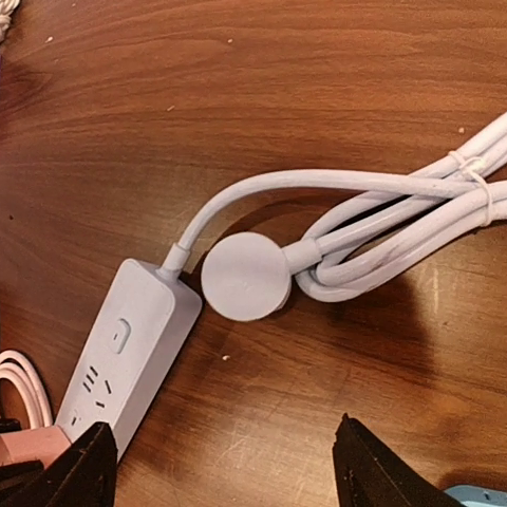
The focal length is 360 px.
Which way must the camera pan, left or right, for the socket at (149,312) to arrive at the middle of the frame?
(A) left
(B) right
(A)
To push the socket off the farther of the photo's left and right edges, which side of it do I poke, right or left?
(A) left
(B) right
(A)
